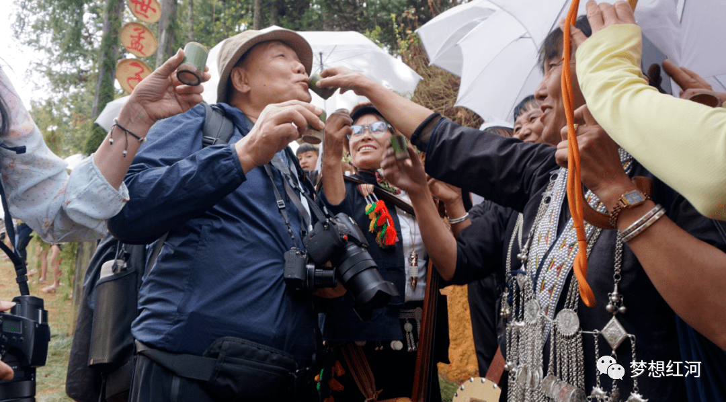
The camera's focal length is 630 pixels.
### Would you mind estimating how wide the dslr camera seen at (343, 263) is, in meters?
Roughly 0.16 metres.

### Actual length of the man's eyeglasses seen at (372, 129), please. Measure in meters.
Around 0.15 metres, longest side.

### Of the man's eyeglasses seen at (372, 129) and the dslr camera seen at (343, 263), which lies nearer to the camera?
The dslr camera is the nearer one.

